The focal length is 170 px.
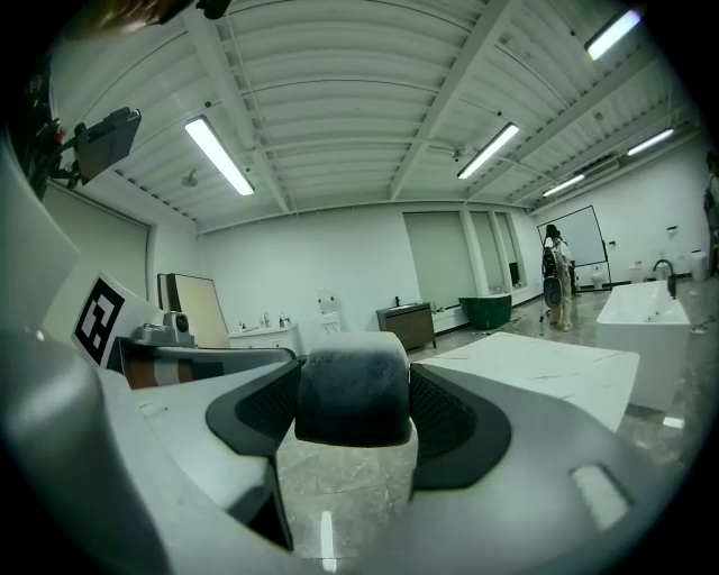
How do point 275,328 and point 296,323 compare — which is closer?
point 275,328

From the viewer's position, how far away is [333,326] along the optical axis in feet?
8.224

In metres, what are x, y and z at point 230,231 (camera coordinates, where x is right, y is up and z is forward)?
(-2.426, 0.992, 2.757)

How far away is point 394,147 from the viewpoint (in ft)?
6.103

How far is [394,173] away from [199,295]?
3.829 metres

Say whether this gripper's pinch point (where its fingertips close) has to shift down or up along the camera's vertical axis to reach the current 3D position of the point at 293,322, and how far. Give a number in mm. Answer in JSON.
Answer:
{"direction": "down", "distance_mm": 603}

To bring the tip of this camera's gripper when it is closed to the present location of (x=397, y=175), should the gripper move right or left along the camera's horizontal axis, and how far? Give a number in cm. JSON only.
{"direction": "right", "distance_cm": 64.4}

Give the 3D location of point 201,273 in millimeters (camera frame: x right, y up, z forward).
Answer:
(-2906, 188, 2522)

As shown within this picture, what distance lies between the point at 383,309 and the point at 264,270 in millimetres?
2181

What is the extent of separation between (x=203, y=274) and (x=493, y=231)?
21.272ft

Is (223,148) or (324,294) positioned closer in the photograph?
(223,148)

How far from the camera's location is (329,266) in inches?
113.57

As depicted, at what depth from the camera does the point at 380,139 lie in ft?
5.601

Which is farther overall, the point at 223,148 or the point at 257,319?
the point at 257,319

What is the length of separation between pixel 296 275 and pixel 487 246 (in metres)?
4.292

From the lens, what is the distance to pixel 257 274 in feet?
9.003

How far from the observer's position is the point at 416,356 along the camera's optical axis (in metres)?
2.319

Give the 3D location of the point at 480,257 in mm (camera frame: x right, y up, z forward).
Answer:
(2719, 571, 3271)

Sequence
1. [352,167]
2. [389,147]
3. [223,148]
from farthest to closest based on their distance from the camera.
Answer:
[352,167], [389,147], [223,148]

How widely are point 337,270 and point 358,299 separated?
619 mm

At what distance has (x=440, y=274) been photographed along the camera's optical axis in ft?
10.762

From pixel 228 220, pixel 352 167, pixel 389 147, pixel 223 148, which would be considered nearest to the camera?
pixel 223 148

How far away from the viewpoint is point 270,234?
2.835 meters

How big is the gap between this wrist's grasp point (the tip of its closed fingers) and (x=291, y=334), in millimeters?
2589

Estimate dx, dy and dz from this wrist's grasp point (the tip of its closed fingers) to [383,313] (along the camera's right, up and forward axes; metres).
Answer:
(0.394, -0.395, 2.356)

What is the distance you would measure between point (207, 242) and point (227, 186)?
148.9cm

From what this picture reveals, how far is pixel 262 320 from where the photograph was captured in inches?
104.62
